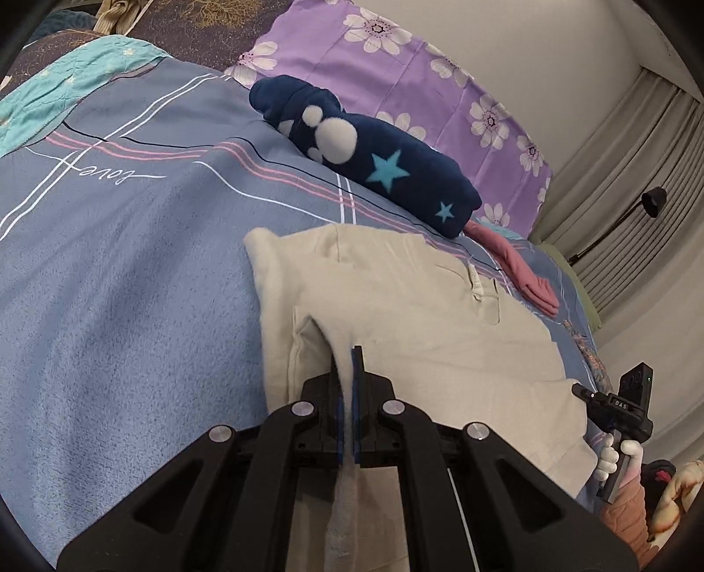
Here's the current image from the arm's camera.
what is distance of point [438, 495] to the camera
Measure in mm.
44mm
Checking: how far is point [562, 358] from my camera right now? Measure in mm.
362mm
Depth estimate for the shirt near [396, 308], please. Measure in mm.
191mm
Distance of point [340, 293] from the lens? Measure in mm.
167mm
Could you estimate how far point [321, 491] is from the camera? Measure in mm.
84mm
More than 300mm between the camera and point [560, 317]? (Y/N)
Y
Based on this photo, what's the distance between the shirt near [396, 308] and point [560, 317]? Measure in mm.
741mm
